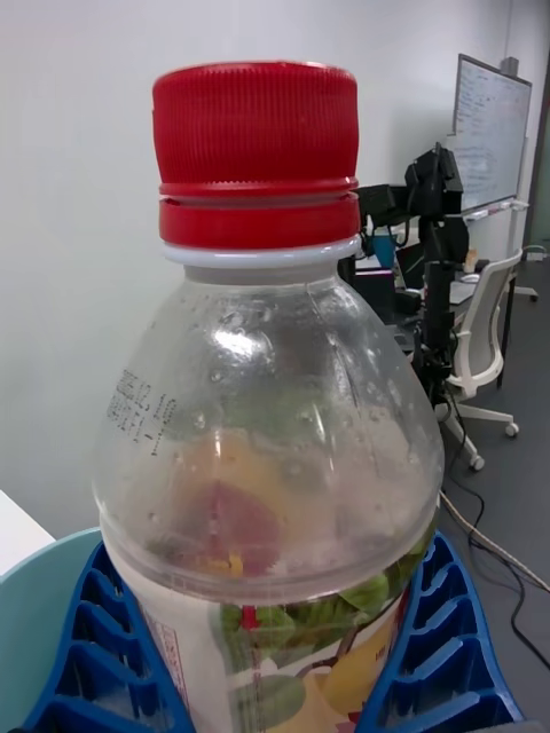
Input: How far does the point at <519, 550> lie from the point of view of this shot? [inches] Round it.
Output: 62in, roughly.
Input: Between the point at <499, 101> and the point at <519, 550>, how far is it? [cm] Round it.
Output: Close to 312cm.
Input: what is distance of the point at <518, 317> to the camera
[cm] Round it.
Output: It's roughly 380cm from the lens.
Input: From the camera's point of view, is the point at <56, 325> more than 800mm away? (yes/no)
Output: yes
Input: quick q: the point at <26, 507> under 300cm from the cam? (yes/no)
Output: yes
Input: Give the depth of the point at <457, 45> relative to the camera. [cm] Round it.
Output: Close to 316cm.
